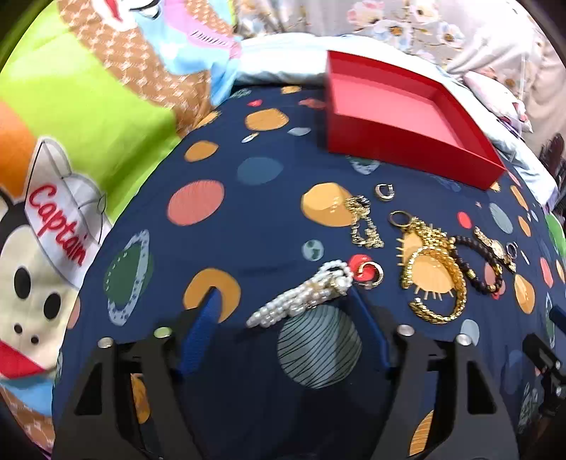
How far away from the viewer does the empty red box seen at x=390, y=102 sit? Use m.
about 0.276 metres
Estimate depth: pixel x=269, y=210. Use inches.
about 6.4 inches
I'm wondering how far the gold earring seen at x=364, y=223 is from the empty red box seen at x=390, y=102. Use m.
about 0.257 metres
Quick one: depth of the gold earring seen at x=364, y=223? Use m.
about 0.157 metres
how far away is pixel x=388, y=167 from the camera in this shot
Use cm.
about 19.8 centimetres
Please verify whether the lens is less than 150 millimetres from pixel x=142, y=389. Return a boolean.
true
